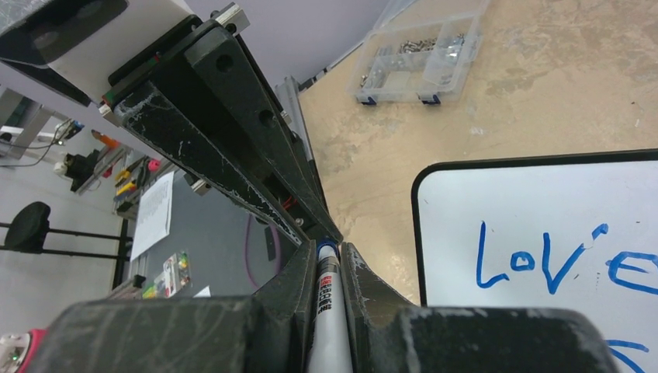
Input: How far does the spot at pixel (7, 109) lie from the point of view of this shot? Answer in metres. No need to be exact.
Output: 0.91 m
Input: For this image, determine the depth of the spot at pixel (317, 63). Answer in metres. No need to be exact.
Output: 0.75 m
Input: The spot at pixel (555, 94) or the spot at pixel (134, 161), farther from camera?
Output: the spot at pixel (134, 161)
Input: Tell me the distance from the viewpoint to the spot at pixel (137, 70). Answer in metres. No need to be exact.
Output: 0.15 m
Input: What depth would a depth sensor at the camera report for the spot at pixel (235, 175)? Answer in metres. No need to be exact.
Output: 0.17 m
Input: Estimate depth: the spot at pixel (600, 172). Answer in metres. No need to be exact.
Output: 0.19 m
Input: Any idea how far the spot at pixel (137, 70) is from the spot at pixel (555, 94)? Answer in metres. No need to be exact.
Output: 0.44 m
